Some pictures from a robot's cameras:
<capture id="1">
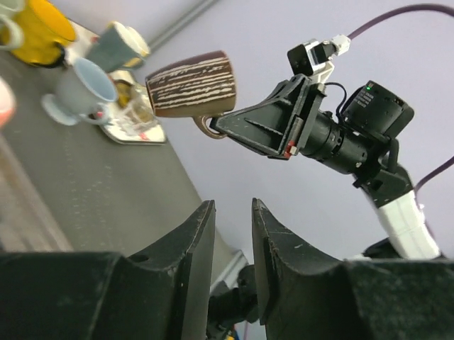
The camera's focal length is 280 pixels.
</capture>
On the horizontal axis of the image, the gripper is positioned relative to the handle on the right.
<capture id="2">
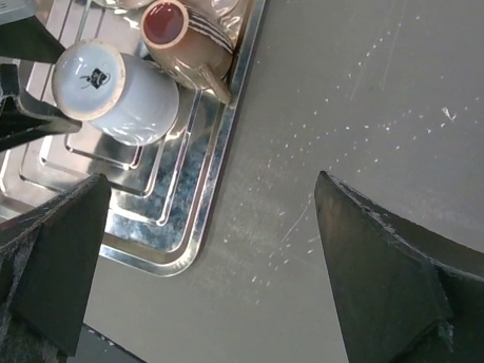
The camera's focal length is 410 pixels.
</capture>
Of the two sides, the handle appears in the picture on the left.
